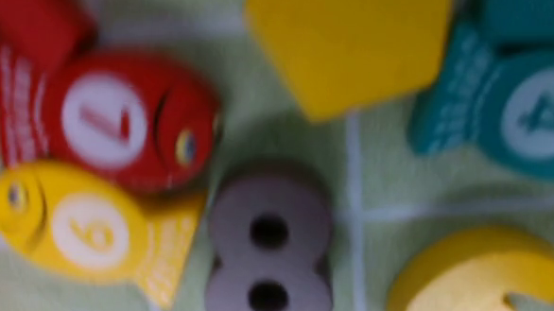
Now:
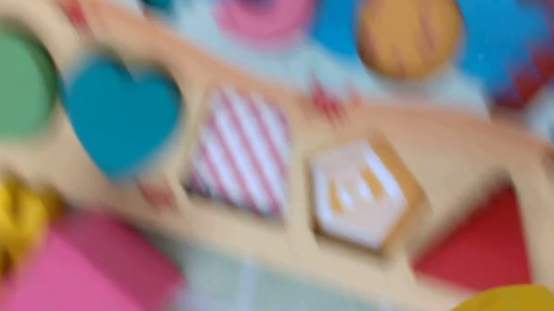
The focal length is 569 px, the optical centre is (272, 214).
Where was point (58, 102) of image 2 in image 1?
out of view
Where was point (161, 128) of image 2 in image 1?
out of view
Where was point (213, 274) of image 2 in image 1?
out of view
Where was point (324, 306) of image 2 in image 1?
out of view
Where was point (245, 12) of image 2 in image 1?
out of view
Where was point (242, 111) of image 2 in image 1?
out of view
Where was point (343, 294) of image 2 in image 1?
out of view
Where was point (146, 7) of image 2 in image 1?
out of view
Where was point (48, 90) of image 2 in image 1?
out of view
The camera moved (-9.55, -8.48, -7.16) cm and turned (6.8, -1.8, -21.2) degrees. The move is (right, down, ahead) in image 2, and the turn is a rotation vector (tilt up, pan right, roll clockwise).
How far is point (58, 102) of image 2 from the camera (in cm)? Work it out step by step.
Match in image 1: out of view, so can't triangulate
Estimated depth ≈ 17.8 cm
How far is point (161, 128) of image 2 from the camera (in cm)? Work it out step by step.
Match in image 1: out of view, so can't triangulate
Estimated depth ≈ 17.1 cm
